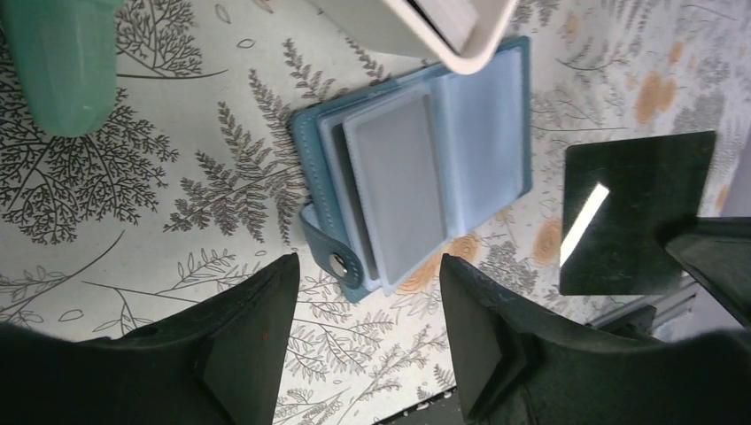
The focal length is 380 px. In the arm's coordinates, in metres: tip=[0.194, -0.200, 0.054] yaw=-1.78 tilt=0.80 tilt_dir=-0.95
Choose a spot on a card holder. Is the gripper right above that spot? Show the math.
Card holder: at (415, 152)
Where the gripper would land: (324, 234)
Offset right in the image ≈ 0.050 m
Offset up in the image ≈ 0.035 m
Image right, in the arm's axes = (cos(yaw), sin(yaw)) = (cos(-1.78), sin(-1.78)) = (-0.208, -0.978)
Image up, in the arm's axes = (-sin(yaw), cos(yaw)) = (0.978, -0.208)
Move = offset right × image right + offset up × image up = 0.050 × (-0.208, -0.978) + 0.035 × (0.978, -0.208) = (0.024, -0.056) m
Goal = tip + move = (0.194, -0.200) + (0.024, -0.056) = (0.218, -0.256) m
Distance to move = √(0.024² + (-0.056)²) = 0.061 m
Lined up (within 0.02 m)? 0.061 ≥ 0.02, so no
